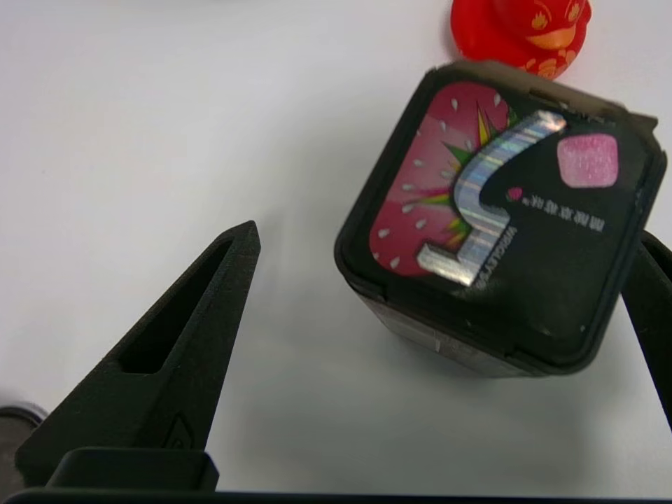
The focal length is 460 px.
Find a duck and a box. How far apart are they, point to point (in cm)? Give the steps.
Duck: pixel (521, 31), depth ≈ 13.9 cm
Box: pixel (500, 239), depth ≈ 6.9 cm
Difference across the image ≈ 7.0 cm
Depth difference = 13.9 − 6.9 = 7.0 cm
Straight-line distance = √(difference across the image² + depth difference²) = √(7.0² + 7.0²) = 9.9 cm
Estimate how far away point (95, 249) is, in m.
0.163
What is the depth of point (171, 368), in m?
0.073
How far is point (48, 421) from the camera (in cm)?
6.3
